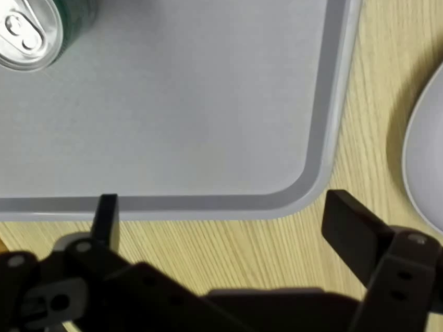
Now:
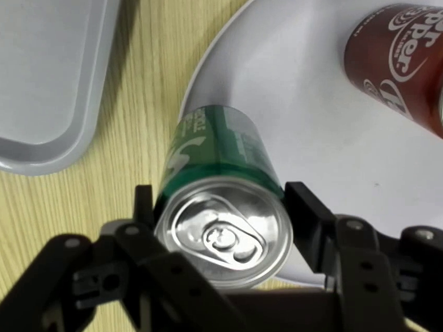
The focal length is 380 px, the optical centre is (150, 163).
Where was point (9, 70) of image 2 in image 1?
[251, 144]
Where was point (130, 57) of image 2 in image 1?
[349, 108]
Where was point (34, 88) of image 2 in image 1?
[272, 152]
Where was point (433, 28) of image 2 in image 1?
out of view
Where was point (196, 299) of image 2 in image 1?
on the gripper
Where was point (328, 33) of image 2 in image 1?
out of view
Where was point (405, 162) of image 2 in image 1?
out of view
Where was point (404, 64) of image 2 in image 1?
out of view
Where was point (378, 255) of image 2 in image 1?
on the gripper
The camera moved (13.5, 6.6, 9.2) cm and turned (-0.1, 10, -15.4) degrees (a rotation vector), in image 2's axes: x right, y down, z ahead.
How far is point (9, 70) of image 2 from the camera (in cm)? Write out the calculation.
Match in image 1: (251, 144)
Lens distortion: small
Without the rotation = (251, 144) rotated by (0.1, -10, 15.4) degrees = (185, 162)
Parallax in x = 185 - 9 = 176 px
Pixels from centre = 185 - 150 = 35 px
Depth = (focal length * move right - pixels from centre * move ahead) / parallax = (380 * 13.5 - 35 * 9.2) / 176 = (5130 - 322) / 176 = 4808 / 176 = 27.3 cm
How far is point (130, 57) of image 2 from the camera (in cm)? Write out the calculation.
Match in image 1: (349, 108)
Lens distortion: small
Without the rotation = (349, 108) rotated by (0.1, -10, 15.4) degrees = (278, 154)
Parallax in x = 278 - 130 = 148 px
Pixels from centre = 278 - 150 = 128 px
Depth = (focal length * move right - pixels from centre * move ahead) / parallax = (380 * 13.5 - 128 * 9.2) / 148 = (5130 - 1177.6) / 148 = 3952.4 / 148 = 26.7 cm
